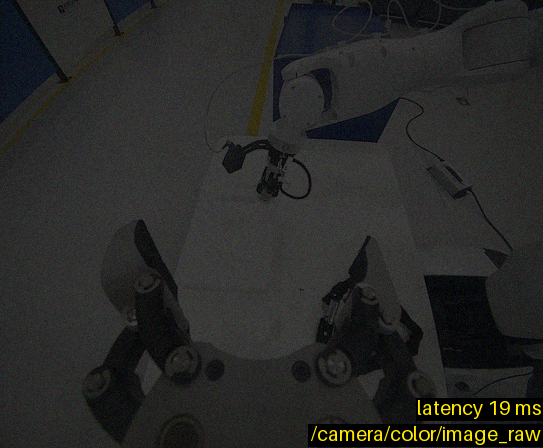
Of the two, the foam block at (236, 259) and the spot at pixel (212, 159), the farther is the spot at pixel (212, 159).
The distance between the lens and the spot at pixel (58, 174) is 153 cm.
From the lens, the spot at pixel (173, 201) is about 135 cm away.
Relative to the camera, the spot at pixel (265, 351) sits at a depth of 40 cm.
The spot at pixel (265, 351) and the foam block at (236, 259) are 20 cm apart.
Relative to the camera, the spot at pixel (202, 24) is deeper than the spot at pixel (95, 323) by 196 cm.
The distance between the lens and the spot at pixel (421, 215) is 125 cm.
